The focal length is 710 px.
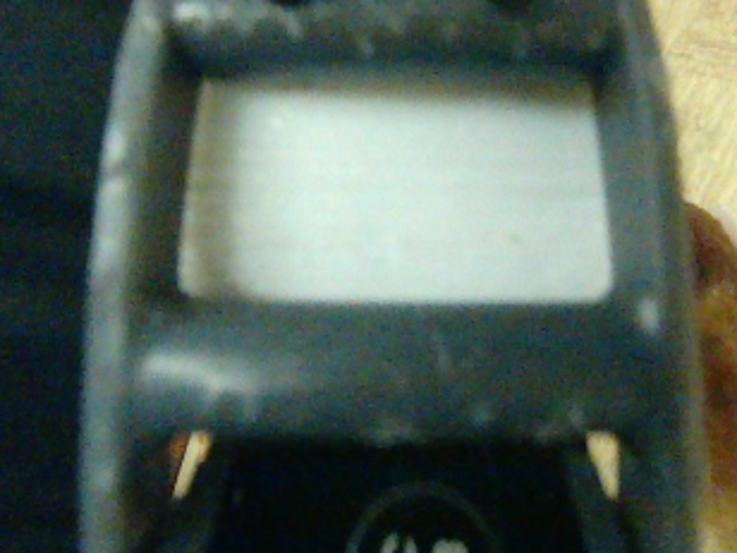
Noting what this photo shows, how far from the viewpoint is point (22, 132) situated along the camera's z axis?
684mm

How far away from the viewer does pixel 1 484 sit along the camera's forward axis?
28.62 inches

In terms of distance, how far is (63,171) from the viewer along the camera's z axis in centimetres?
70.9

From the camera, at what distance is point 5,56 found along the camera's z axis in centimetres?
66.2

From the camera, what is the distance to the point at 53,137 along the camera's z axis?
2.288 feet

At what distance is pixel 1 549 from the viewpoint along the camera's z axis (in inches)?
28.77

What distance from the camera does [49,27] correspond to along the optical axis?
0.672m
